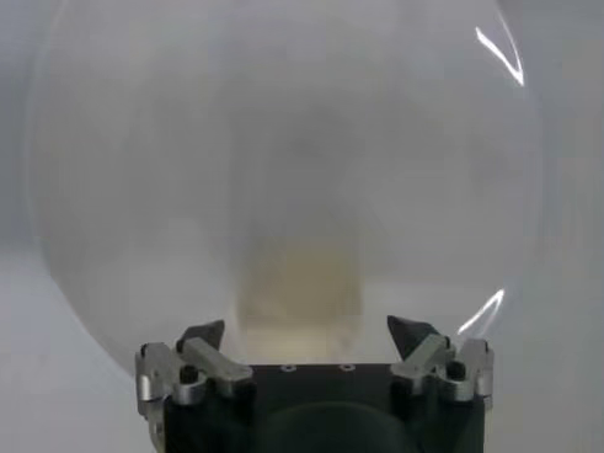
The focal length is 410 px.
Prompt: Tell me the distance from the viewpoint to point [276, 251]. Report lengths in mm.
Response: 254 mm

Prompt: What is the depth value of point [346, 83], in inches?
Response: 10 in

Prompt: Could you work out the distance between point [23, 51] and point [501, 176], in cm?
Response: 30 cm

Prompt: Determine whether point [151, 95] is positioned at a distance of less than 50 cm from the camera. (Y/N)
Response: Y

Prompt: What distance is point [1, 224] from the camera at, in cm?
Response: 21 cm

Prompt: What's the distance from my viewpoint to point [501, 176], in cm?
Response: 28 cm

